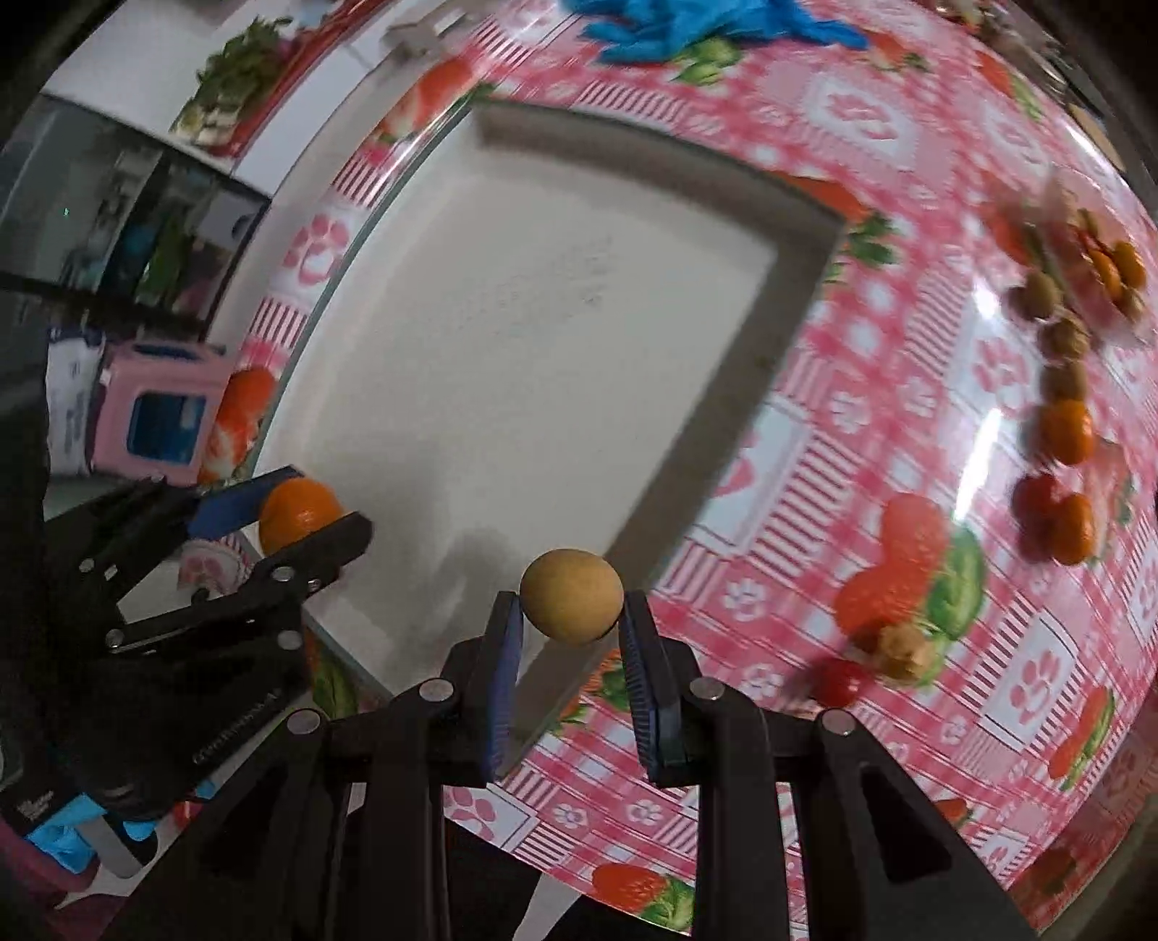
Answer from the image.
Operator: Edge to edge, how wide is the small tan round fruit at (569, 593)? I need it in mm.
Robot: About 26 millimeters across.
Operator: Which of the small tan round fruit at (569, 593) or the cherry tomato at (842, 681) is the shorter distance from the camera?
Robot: The small tan round fruit is closer.
